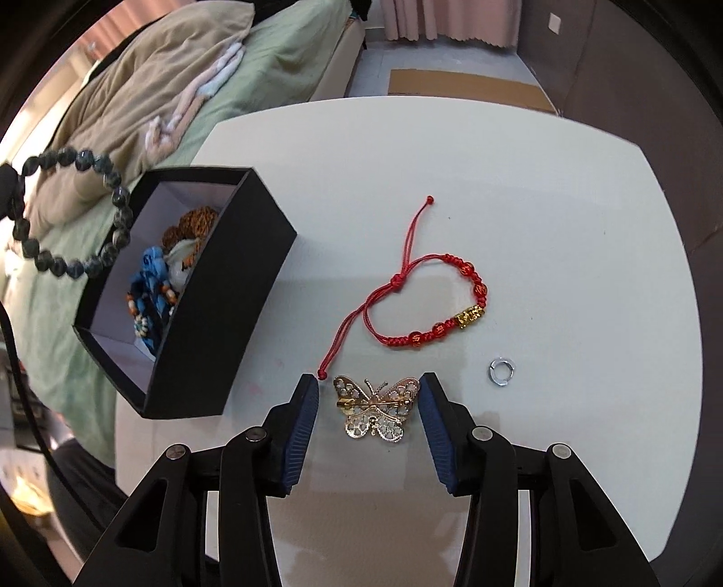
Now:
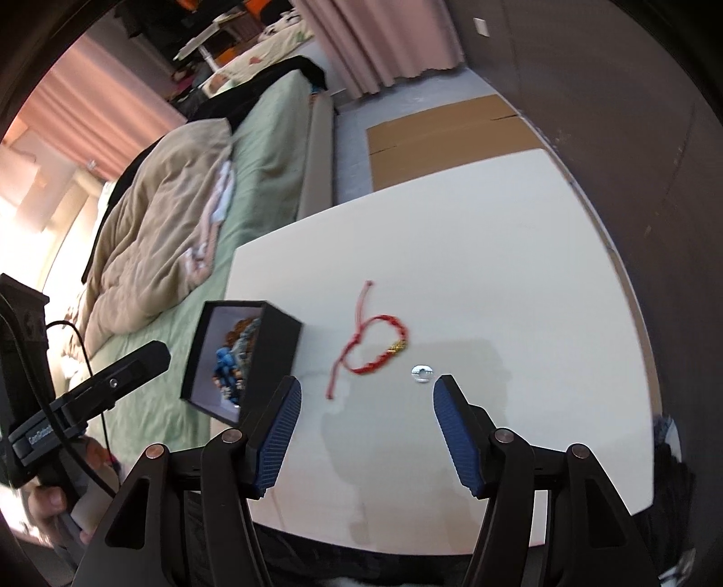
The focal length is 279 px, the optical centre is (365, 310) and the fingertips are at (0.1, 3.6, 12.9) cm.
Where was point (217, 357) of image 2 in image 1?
[142, 262]
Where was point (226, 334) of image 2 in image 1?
[164, 229]
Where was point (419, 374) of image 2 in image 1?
[500, 371]
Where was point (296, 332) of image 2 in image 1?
[287, 241]
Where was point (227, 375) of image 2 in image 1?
[152, 295]
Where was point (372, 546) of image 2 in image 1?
out of view
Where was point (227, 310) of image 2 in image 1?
[177, 189]
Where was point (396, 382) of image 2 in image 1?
[458, 376]
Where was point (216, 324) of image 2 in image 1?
[155, 209]
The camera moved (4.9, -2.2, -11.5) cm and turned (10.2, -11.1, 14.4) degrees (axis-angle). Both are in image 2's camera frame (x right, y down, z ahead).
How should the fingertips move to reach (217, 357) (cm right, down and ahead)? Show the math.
Same point in image 1: (142, 262)
Lens distortion: too large to triangulate
Depth ≈ 27.3 cm
Right of the camera ≈ -16.3 cm
Down from the camera ≈ 5.2 cm
Offset = (right, down, depth) - fingertips = (-16.3, 5.2, 27.3) - (0.1, 3.6, 12.9) = (-16.4, 1.6, 14.4) cm
Would the fingertips close on that exact spot? no
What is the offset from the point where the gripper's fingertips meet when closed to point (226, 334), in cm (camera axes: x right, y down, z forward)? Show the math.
Same point in image 1: (164, 229)
Lens distortion: too large to triangulate
Depth ≈ 30.1 cm
Right of the camera ≈ -16.6 cm
Down from the camera ≈ 2.8 cm
Offset = (right, down, depth) - fingertips = (-16.6, 2.8, 30.1) - (0.1, 3.6, 12.9) = (-16.7, -0.8, 17.2) cm
Would the fingertips close on that exact spot? no
